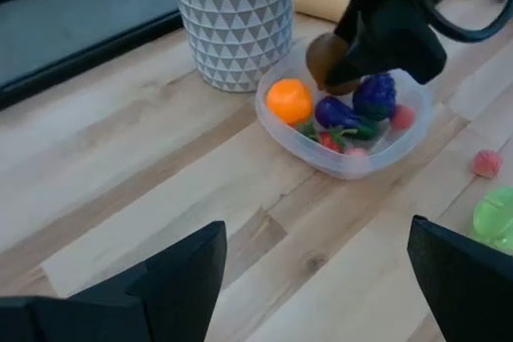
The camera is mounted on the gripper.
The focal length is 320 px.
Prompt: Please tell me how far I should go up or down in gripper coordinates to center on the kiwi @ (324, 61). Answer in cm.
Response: It's 5.5 cm up.

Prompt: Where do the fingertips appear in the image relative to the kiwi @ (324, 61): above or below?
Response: The fingertips appear below the kiwi @ (324, 61) in the image.

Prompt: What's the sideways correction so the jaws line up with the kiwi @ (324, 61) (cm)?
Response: 2.8 cm right, approximately.

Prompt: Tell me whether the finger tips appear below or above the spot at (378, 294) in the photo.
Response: In the photo, the finger tips are above the spot at (378, 294).

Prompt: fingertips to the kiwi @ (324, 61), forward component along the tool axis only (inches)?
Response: Around 9.5 in to go.

